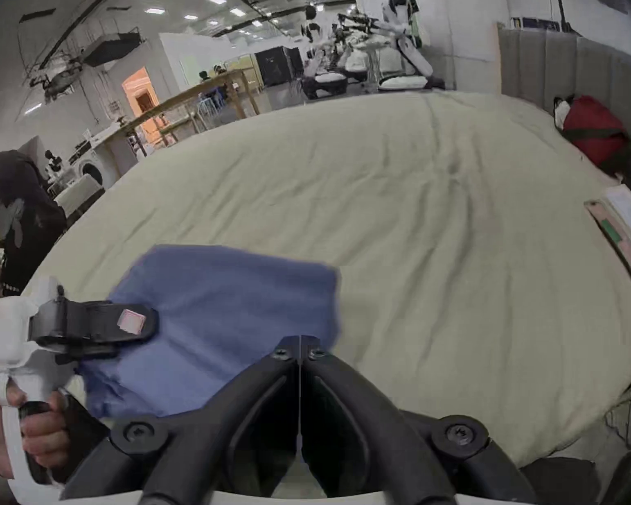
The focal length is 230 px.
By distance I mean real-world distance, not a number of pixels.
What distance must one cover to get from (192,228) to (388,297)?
309mm

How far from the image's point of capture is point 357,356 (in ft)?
0.561

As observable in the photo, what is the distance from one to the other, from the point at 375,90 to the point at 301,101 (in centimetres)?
128.0

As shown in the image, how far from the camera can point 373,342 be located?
0.176 m

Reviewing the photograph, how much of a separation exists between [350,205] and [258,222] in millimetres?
127

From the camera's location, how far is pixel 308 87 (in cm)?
295.6

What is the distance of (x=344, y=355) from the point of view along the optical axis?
17.4 centimetres

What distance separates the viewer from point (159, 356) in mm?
151

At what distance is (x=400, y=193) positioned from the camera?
0.299 m

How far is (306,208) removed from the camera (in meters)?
0.313

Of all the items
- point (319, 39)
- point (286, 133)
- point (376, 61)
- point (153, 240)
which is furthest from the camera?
point (376, 61)

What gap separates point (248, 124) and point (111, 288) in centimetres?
79.9

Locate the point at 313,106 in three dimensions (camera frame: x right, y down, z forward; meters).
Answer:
(-0.002, -0.589, 0.817)

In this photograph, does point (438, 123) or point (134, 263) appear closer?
point (134, 263)

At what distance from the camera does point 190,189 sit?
1.526 feet

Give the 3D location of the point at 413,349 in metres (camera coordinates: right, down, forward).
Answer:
(0.078, 0.077, 0.163)

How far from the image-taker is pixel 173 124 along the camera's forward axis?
2347 mm

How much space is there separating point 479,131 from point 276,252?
0.541 m

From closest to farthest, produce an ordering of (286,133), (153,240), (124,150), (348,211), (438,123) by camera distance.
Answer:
1. (348,211)
2. (153,240)
3. (438,123)
4. (286,133)
5. (124,150)

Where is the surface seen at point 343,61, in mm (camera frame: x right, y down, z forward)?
(613, -3732, 3535)

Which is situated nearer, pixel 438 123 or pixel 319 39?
pixel 438 123

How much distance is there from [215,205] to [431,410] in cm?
40.9

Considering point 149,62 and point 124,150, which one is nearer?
point 124,150
